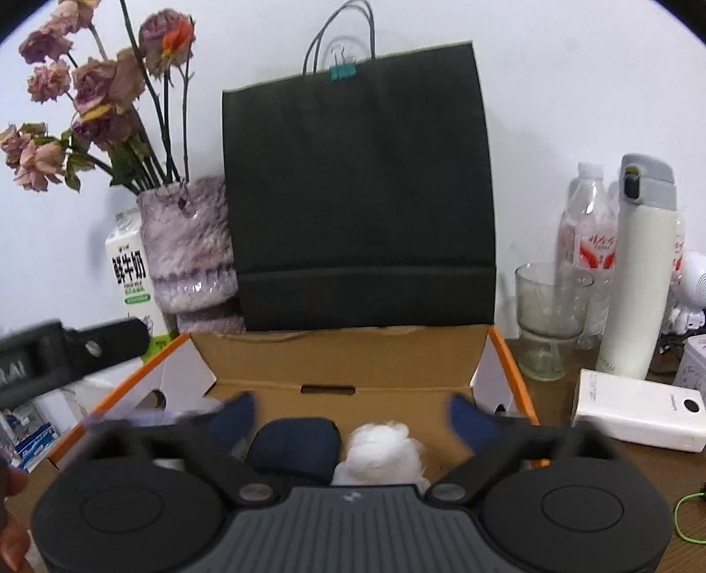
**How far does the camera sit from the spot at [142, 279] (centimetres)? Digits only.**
38.0

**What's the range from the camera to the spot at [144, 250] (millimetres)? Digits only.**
365

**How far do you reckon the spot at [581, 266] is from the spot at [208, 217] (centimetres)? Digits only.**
42.1

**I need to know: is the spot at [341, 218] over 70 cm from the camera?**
No

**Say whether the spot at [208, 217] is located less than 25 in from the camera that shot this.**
Yes

